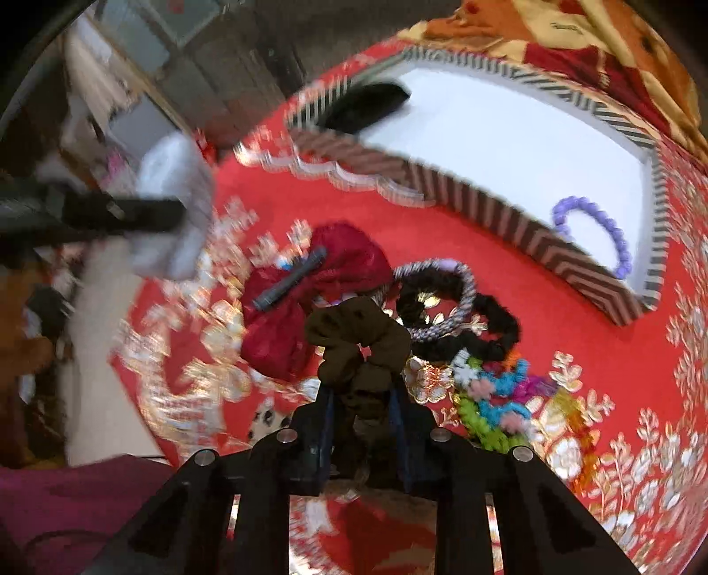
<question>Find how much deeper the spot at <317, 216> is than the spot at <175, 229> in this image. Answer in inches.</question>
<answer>The spot at <317, 216> is farther by 4 inches.</answer>
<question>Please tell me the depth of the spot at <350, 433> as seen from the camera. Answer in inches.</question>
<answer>Its depth is about 4 inches.</answer>
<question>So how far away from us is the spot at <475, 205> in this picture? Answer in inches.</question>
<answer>It's 6 inches away.</answer>
